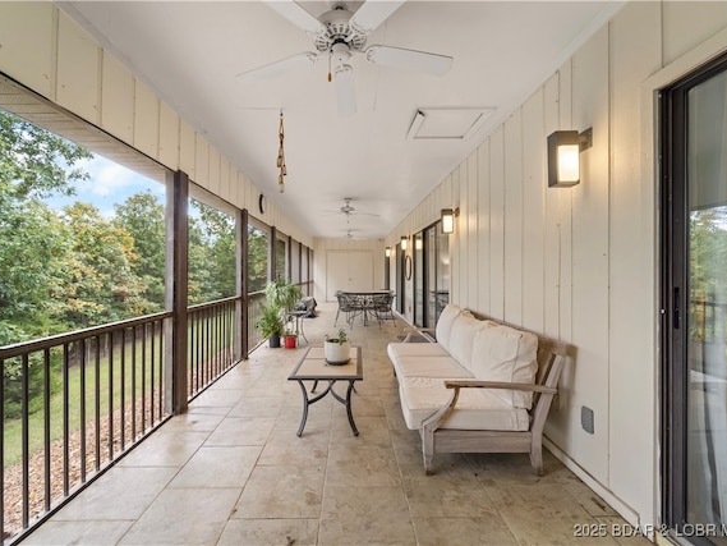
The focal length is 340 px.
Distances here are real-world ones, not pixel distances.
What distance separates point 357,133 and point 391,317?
22.1ft

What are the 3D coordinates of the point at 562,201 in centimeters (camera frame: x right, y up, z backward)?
(132, 48, -236)

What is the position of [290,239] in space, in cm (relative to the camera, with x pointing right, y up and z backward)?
(-191, 86, -885)

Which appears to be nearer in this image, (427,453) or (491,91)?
(427,453)

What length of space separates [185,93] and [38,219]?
136 centimetres

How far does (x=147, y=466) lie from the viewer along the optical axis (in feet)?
7.23

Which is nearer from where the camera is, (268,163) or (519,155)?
(519,155)

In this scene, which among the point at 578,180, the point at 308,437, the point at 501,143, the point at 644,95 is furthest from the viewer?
the point at 501,143

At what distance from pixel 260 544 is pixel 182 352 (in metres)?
1.89

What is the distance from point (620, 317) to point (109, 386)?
126 inches

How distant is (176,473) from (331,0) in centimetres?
281

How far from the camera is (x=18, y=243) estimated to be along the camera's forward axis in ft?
6.27

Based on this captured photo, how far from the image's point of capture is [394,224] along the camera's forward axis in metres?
10.1

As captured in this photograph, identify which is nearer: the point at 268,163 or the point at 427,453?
the point at 427,453

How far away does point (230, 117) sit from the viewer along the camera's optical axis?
3023 millimetres

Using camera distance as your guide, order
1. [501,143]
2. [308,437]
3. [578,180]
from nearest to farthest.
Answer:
[578,180] < [308,437] < [501,143]

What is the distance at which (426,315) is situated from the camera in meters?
7.05

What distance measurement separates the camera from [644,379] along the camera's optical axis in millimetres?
1719

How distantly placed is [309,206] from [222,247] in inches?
114

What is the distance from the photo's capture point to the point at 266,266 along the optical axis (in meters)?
6.74

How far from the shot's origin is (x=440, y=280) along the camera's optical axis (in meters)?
5.95

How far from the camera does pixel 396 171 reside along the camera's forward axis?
16.2 ft

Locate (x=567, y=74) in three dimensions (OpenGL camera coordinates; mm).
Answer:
(1307, 1274, -2279)
